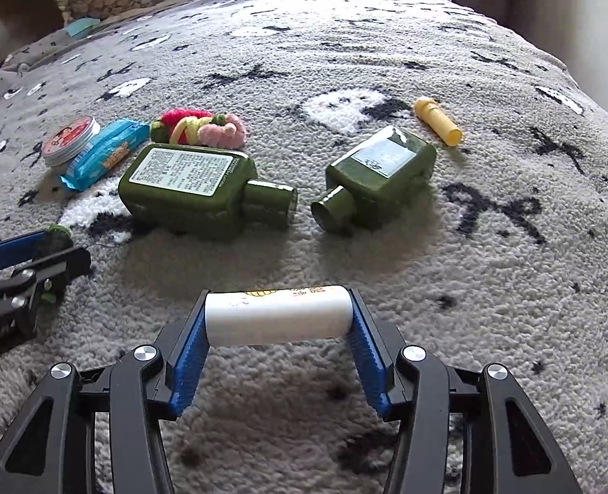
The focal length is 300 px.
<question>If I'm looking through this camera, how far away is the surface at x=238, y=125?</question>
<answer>I'd estimate 203 millimeters.</answer>
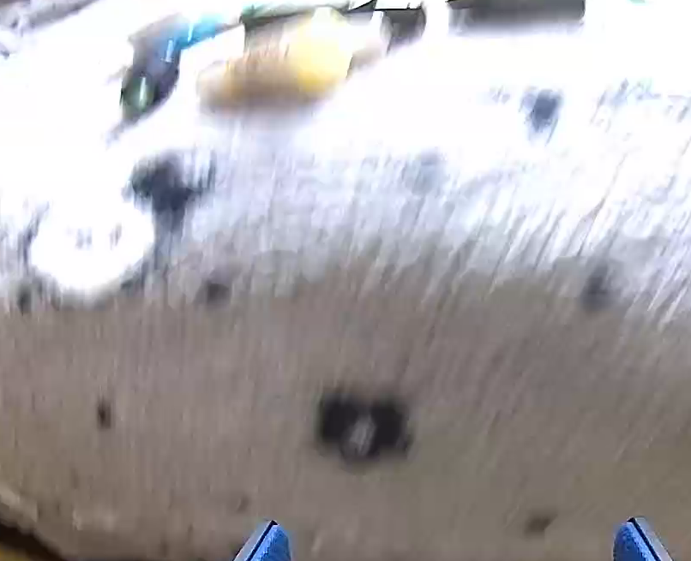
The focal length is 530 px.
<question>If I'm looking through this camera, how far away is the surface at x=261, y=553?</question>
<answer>I'd estimate 97 millimeters.</answer>
